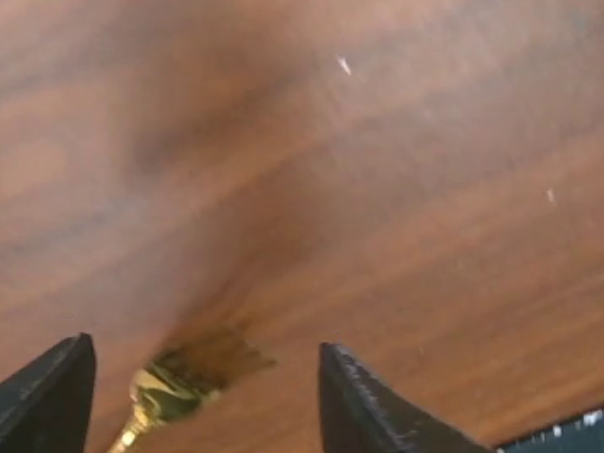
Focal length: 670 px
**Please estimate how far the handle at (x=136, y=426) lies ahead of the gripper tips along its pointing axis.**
0.03 m in the pointing direction.

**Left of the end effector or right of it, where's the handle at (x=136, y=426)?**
Left, that's it.

